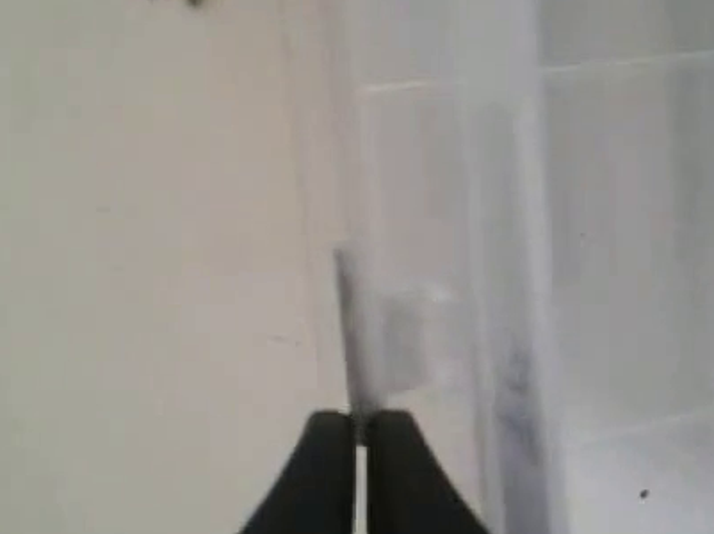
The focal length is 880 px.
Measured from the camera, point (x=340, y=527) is 8.8 centimetres away.
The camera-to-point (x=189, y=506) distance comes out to 27.8 centimetres.
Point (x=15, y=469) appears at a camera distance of 26.0 centimetres.
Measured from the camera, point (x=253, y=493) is 28.3 centimetres away.
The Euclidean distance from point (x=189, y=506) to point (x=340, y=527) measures 20.2 centimetres.
